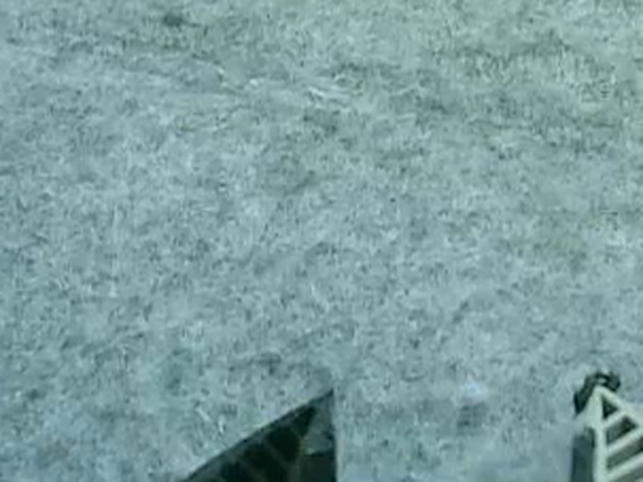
Q: How far off is the point at (569, 130) from whoever took this picture?
a. 380mm
b. 192mm
c. 97mm
d. 49mm
A: b.
Q: camera to the point at (359, 438) distance pls
a. 171mm
b. 87mm
A: a.
Q: Distance between the point at (569, 130) and the point at (15, 94) please
a. 27mm
b. 57mm
c. 120mm
d. 256mm
A: c.
Q: What is the distance between the camera and the point at (28, 274)?
a. 196mm
b. 123mm
c. 313mm
A: a.
Q: I wonder if the point at (68, 351) is further away from the camera than the point at (15, 94).
a. Yes
b. No
A: b.
Q: distance from camera to the point at (7, 419)?
a. 1845mm
b. 183mm
c. 854mm
d. 395mm
A: b.
